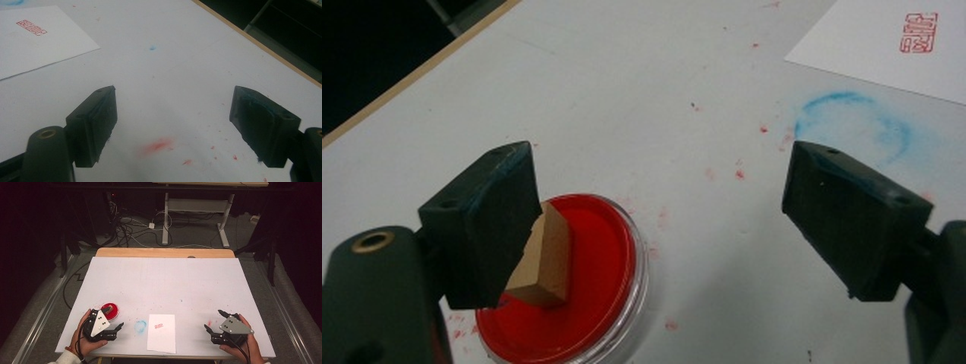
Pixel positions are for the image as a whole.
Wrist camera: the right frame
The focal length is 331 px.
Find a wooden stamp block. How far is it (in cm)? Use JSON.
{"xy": [543, 258], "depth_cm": 12.4}
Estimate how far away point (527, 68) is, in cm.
28.7
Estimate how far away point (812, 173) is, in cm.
9.1
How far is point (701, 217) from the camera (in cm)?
15.0
